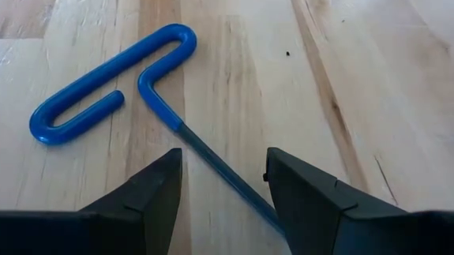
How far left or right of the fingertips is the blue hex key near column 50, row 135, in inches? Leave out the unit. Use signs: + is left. 3
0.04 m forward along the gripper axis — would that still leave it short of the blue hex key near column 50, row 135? No.
